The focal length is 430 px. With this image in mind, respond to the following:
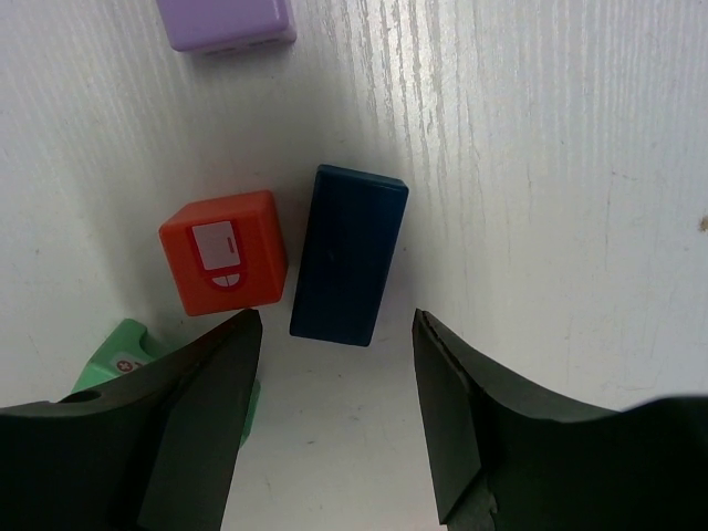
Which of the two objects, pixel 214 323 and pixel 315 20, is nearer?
pixel 315 20

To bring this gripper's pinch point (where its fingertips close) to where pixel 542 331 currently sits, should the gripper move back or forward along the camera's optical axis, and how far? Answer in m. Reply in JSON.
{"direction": "forward", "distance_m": 0.026}

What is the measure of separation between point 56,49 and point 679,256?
226 mm

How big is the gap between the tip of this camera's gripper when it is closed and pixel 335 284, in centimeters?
1.2

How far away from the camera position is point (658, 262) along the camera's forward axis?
16.5cm

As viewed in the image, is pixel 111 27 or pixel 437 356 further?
pixel 111 27

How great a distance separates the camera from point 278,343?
172 millimetres

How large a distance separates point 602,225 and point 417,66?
0.291 feet

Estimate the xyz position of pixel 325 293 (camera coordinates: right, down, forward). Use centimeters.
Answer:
(-1.0, 0.7, 14.8)

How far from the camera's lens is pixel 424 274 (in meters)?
0.163

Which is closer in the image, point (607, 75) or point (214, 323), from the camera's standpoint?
point (607, 75)

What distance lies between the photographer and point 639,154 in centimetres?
14.9

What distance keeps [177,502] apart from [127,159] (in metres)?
0.109

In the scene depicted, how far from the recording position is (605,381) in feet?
0.612

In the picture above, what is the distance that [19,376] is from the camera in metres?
0.172

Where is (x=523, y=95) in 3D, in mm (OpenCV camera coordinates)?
(55, -57, 140)

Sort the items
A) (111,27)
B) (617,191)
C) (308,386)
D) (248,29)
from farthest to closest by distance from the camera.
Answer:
(308,386)
(617,191)
(111,27)
(248,29)

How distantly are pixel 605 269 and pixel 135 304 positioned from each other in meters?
0.180

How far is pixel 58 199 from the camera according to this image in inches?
5.73

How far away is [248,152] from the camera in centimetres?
14.3

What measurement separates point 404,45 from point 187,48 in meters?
0.064

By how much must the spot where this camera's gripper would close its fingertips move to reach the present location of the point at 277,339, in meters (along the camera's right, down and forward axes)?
(-0.024, 0.010, 0.022)

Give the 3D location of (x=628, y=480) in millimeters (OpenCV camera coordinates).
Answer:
(25, 19, 39)

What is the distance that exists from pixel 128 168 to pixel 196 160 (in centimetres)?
2.3

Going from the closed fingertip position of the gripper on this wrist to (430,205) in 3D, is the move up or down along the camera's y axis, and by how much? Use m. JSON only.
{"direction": "up", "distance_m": 0.040}

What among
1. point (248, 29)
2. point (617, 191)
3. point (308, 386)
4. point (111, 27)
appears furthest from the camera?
point (308, 386)

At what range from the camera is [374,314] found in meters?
0.154
